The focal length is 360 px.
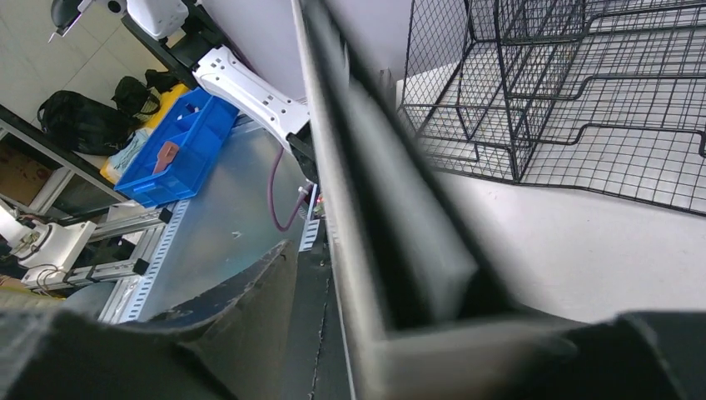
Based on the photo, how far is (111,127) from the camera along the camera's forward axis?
2355 millimetres

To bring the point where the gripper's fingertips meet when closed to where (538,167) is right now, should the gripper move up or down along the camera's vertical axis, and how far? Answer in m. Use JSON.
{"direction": "up", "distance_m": 0.063}

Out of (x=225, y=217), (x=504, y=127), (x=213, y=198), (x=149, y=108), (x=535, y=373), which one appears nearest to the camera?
(x=535, y=373)

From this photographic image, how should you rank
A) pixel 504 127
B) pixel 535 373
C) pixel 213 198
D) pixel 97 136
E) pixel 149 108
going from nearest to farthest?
pixel 535 373, pixel 504 127, pixel 213 198, pixel 97 136, pixel 149 108

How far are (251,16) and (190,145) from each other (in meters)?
0.30

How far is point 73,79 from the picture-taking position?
7.702 ft

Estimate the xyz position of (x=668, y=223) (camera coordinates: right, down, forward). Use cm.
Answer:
(32.1, 2.1, 36.2)

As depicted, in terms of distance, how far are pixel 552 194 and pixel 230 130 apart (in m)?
0.75

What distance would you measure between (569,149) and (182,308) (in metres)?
0.50

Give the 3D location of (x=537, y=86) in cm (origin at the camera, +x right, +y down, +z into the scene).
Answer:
(27.4, -17.4, 53.3)

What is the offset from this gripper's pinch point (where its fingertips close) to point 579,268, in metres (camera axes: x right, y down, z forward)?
(0.239, 0.051, 0.226)

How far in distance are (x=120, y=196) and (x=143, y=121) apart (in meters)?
0.58

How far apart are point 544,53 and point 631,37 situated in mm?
112

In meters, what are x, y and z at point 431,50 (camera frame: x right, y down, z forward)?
(0.149, -0.290, 0.681)

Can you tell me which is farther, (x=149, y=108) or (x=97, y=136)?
(x=149, y=108)

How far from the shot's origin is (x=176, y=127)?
3.190ft

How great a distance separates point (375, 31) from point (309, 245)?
1.425ft

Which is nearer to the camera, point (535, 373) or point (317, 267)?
point (535, 373)

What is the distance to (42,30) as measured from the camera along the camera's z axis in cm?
218.9

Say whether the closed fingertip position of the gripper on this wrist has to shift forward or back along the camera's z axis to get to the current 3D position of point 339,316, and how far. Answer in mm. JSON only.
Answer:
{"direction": "forward", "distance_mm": 321}

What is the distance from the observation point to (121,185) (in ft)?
2.66

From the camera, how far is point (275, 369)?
10.8 centimetres

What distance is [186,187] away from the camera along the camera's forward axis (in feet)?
2.54

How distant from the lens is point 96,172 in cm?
243.9

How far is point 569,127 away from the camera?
474 millimetres

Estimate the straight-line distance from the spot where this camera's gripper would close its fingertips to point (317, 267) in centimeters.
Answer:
39.2

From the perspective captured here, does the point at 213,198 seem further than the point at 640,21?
Yes
